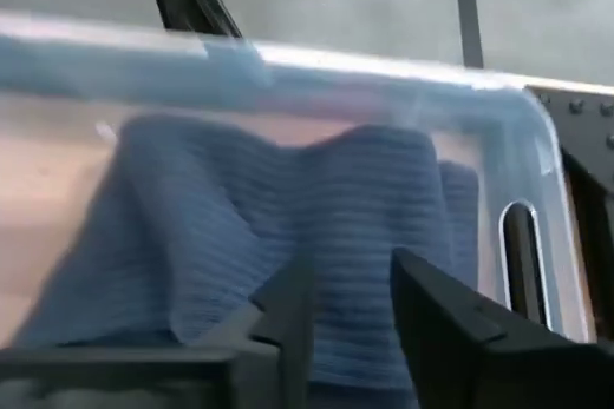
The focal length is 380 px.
**Say how far the tool tip is from the blue cloth at column 289, row 221. Measure in inches.**
1.6

